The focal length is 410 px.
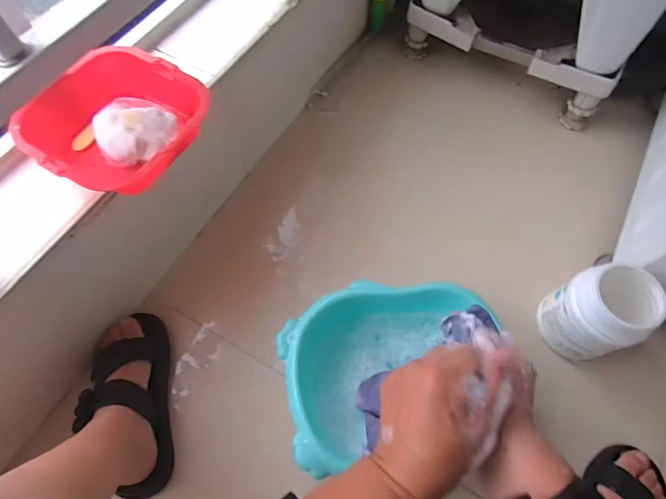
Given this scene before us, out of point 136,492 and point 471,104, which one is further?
point 471,104

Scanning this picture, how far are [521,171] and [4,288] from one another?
35.02 inches

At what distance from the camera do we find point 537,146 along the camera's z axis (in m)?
0.86

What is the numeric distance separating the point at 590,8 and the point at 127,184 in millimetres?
768

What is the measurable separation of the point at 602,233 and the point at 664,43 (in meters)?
0.53

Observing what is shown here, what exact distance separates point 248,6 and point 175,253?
0.44 m

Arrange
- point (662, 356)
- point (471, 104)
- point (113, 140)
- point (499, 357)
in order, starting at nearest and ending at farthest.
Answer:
1. point (499, 357)
2. point (113, 140)
3. point (662, 356)
4. point (471, 104)

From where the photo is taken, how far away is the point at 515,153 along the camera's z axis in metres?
0.89

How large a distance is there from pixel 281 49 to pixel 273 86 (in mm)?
61

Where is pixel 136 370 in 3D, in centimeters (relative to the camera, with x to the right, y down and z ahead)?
(-27.3, 16.8, 58.5)

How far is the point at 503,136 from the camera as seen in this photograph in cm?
90.2

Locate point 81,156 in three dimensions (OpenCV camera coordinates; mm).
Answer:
(-309, -114, 519)

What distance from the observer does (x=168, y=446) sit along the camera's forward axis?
1.894 ft

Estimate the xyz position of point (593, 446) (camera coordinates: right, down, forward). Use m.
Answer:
(0.421, 0.318, 0.652)

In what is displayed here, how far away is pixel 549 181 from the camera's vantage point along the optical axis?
2.734 ft

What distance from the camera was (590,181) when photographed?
785 millimetres

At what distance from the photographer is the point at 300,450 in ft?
1.65

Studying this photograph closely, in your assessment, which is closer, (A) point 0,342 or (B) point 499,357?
(B) point 499,357

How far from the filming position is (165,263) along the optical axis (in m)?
0.77

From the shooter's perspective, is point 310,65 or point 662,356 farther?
point 310,65

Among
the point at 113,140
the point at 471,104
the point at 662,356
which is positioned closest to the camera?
the point at 113,140

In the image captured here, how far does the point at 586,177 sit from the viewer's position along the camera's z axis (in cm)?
79.1

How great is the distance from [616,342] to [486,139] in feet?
1.77
